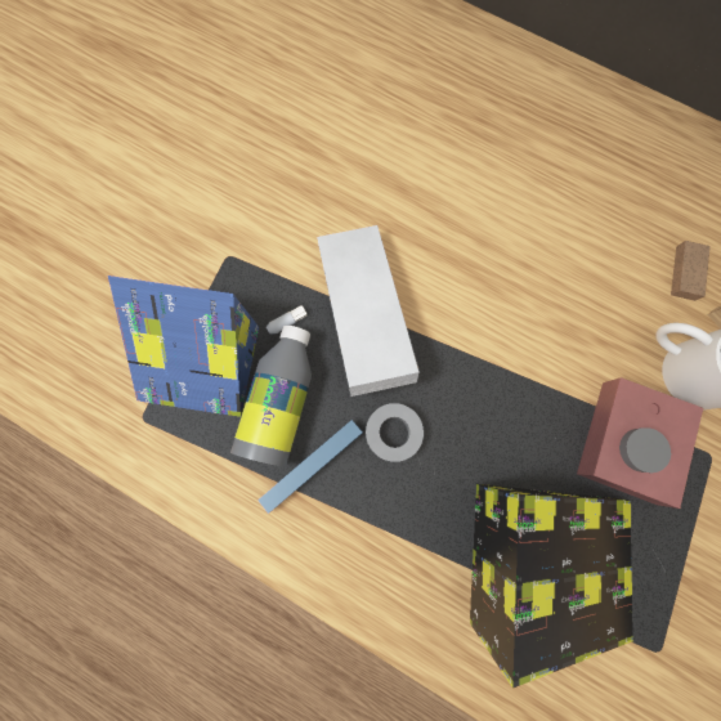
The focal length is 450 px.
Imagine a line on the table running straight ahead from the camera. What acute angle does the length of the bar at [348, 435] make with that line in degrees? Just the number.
48

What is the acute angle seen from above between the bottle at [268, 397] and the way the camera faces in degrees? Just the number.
13

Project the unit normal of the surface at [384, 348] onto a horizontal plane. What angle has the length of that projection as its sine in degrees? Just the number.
11

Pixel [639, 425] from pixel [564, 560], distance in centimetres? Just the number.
17

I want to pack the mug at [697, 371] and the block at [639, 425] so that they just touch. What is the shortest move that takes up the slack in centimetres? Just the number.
1

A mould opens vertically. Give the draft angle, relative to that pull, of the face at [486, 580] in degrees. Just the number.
0

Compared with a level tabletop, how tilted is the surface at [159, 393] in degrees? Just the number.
47

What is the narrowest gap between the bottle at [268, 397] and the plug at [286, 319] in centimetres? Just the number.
1

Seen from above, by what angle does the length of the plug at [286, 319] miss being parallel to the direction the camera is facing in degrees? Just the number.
58

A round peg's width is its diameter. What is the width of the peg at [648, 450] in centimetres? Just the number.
4

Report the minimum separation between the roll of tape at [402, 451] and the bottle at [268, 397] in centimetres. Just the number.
7

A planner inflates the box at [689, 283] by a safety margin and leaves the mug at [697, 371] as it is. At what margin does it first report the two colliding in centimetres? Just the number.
5

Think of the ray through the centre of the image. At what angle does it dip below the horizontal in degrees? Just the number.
78

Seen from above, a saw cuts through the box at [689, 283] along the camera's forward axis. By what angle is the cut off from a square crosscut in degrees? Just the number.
76

